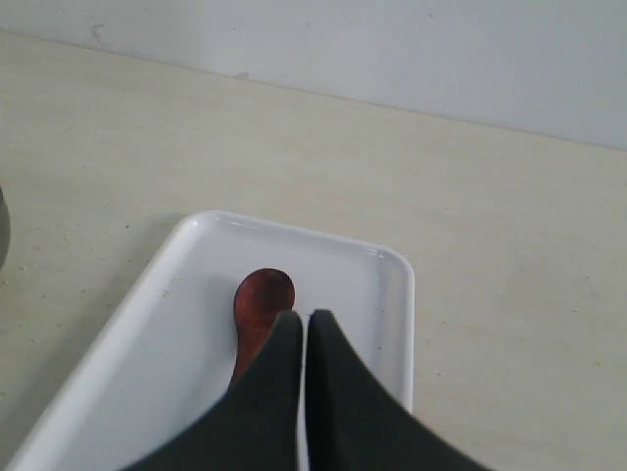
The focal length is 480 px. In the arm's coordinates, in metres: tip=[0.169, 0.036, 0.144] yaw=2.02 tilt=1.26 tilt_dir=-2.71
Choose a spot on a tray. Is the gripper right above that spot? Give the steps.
Tray: at (195, 325)
Where the gripper would land: below the image
Gap right in the image ≈ -0.067 m
Gap up in the image ≈ 0.147 m
Image right, in the arm's axes = (cos(yaw), sin(yaw)) = (cos(2.02), sin(2.02)) = (-0.434, 0.901)
Image up, in the arm's axes = (-sin(yaw), cos(yaw)) = (-0.901, -0.434)
Move = gap right × image right + gap up × image up = -0.067 × (-0.434, 0.901) + 0.147 × (-0.901, -0.434) = (-0.103, -0.124) m
Goal = tip + move = (0.169, 0.036) + (-0.103, -0.124) = (0.066, -0.088) m
Distance to move = √((-0.103)² + (-0.124)²) = 0.161 m
Lined up (within 0.02 m)? 0.161 ≥ 0.02, so no
